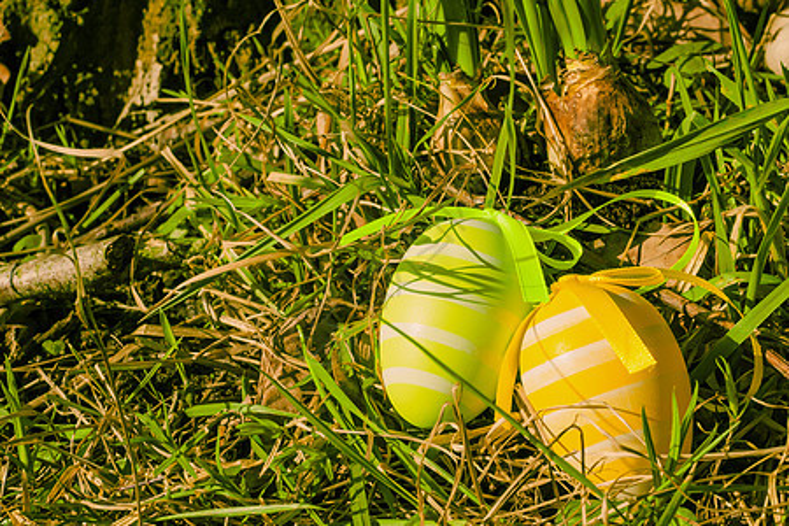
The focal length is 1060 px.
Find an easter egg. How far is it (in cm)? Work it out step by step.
Pixel: (602, 381)
Edge pixels: (575, 279), (633, 493)
Apparent size = √((633 - 575)² + (493 - 279)²) = 222 px
True size ≈ 5.7 cm
Depth = focal length · true size / apparent size = 1060 · 5.7 / 222 = 27.2 cm
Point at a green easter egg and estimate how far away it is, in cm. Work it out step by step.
Pixel: (449, 319)
Edge pixels: (419, 425), (477, 220)
Apparent size = √((477 - 419)² + (425 - 220)²) = 213 px
True size ≈ 5.7 cm
Depth = focal length · true size / apparent size = 1060 · 5.7 / 213 = 28.4 cm
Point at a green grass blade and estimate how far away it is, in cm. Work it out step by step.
Pixel: (239, 512)
Edge pixels: (156, 519), (318, 507)
Apparent size = √((318 - 156)² + (519 - 507)²) = 162 px
True size ≈ 4.4 cm
Depth = focal length · true size / apparent size = 1060 · 4.4 / 162 = 28.8 cm
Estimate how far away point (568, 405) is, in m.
0.270
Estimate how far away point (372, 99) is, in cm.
35.8
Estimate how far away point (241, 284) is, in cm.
35.1
